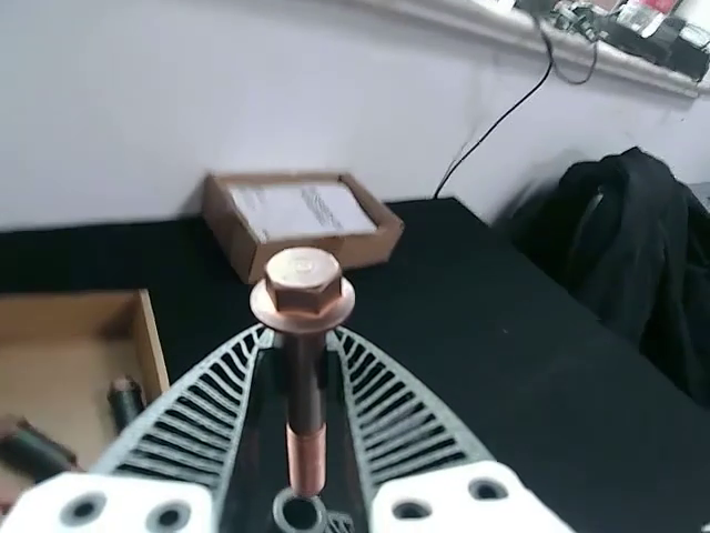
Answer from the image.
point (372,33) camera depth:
50.3 centimeters.
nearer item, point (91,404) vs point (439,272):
Point (91,404).
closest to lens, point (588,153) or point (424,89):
Point (424,89).
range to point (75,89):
37.4 centimeters.
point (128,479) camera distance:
7.8 centimeters.
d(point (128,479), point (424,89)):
58.1 centimeters.
